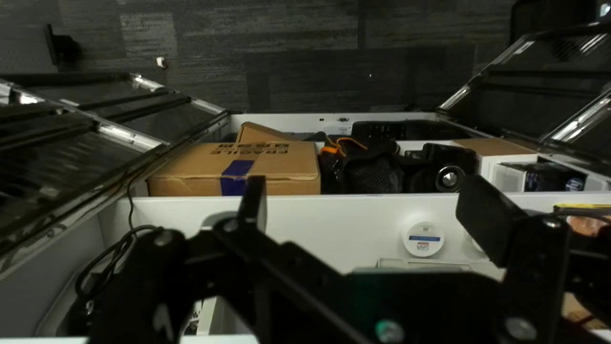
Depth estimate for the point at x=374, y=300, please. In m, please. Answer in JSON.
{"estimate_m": 0.074}
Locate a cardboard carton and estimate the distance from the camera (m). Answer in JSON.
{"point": [200, 167], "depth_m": 0.669}
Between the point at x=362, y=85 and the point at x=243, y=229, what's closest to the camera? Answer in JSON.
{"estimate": "point at x=243, y=229"}
